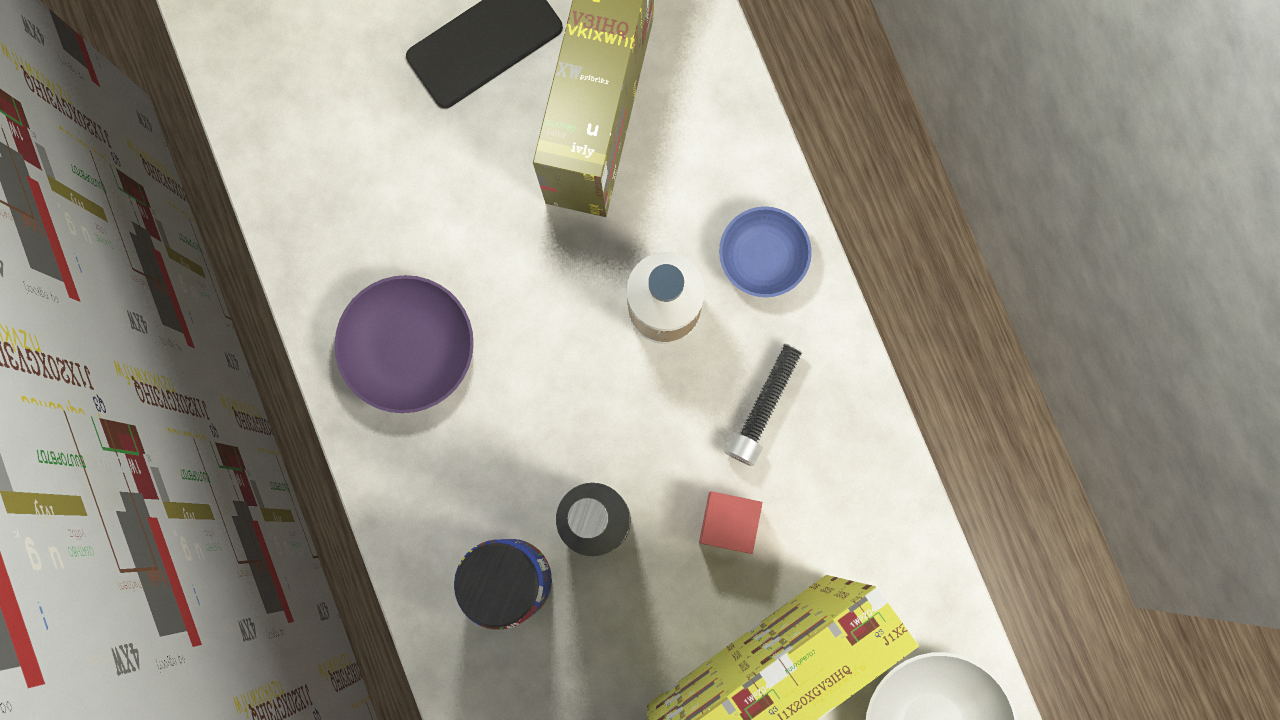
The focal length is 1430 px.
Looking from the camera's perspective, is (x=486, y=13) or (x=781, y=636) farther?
(x=486, y=13)

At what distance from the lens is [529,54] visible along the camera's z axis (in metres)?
1.355

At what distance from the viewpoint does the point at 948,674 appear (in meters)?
1.272

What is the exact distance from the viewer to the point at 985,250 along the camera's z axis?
199.5 centimetres

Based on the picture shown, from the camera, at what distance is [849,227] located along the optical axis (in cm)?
202.4

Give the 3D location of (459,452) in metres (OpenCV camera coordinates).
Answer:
(-0.166, 0.085, 1.312)

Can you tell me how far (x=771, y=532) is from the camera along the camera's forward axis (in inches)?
51.25

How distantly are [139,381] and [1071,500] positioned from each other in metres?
1.233

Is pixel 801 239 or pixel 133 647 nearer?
pixel 133 647

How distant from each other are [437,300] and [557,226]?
0.433 ft

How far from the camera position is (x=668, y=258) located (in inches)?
48.14

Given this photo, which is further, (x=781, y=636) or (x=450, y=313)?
(x=450, y=313)

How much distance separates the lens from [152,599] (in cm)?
128.4

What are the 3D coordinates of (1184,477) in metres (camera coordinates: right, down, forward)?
(0.613, 0.132, 1.605)

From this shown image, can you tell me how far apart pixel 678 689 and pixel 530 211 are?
0.458 metres

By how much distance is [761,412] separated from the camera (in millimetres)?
1292

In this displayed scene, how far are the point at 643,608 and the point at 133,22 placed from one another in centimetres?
128.5

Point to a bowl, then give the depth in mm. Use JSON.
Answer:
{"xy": [404, 344], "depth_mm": 1320}
